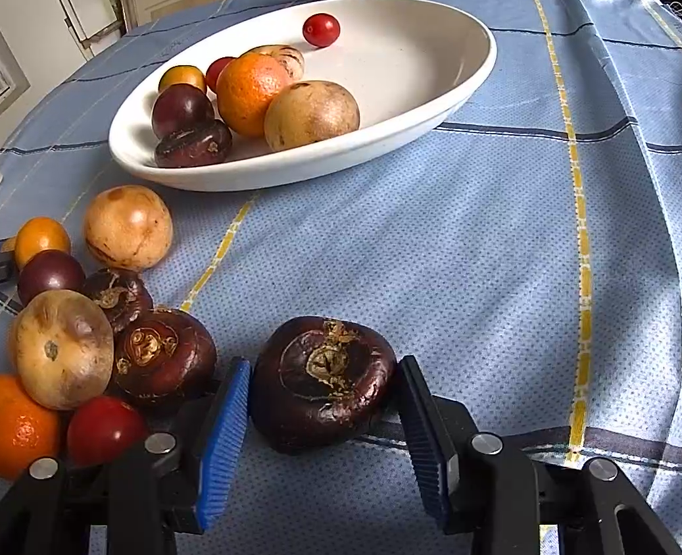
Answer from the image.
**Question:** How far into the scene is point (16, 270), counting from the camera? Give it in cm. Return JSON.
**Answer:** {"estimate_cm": 21.9}

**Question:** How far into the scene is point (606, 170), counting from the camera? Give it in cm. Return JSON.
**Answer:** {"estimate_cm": 16.1}

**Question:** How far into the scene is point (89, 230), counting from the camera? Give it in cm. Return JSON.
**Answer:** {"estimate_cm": 15.9}

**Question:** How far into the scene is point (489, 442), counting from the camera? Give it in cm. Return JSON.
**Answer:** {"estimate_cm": 7.6}

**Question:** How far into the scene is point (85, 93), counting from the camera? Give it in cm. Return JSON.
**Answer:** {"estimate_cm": 42.4}

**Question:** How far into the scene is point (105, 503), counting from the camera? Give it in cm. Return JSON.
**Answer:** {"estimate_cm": 6.0}

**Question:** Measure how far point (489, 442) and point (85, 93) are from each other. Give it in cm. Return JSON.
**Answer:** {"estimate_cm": 58.1}

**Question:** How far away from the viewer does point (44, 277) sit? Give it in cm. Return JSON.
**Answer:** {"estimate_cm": 16.1}

